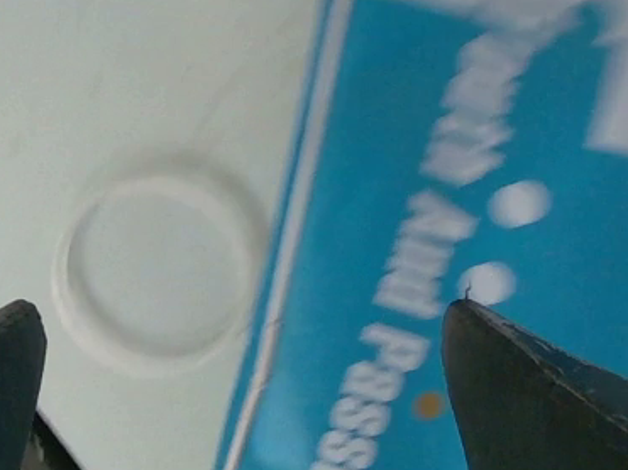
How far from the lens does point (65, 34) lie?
0.223 m

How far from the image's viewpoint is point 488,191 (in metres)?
0.207

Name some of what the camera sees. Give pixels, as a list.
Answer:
- round clear lid [161,262]

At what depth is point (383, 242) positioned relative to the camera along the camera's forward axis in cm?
20.6

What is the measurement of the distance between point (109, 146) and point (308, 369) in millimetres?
96

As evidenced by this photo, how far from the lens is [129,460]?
25.4cm

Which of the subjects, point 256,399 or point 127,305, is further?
point 127,305

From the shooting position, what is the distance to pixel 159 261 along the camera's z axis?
0.238 m

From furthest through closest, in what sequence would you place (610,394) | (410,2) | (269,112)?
(269,112), (410,2), (610,394)

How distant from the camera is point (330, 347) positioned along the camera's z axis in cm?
20.7

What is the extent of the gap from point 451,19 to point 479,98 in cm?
2.3

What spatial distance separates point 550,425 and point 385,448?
4.68 inches

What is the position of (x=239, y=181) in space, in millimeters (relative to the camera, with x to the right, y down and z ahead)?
(-24, -17, 233)

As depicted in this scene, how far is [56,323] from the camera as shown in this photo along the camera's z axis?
9.58 inches

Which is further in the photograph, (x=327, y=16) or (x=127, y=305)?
(x=127, y=305)

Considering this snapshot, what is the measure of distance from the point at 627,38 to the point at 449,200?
0.063m

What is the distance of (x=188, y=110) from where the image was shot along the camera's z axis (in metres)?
0.228

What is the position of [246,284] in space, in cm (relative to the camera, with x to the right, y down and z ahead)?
(-2.3, 1.6, 24.0)
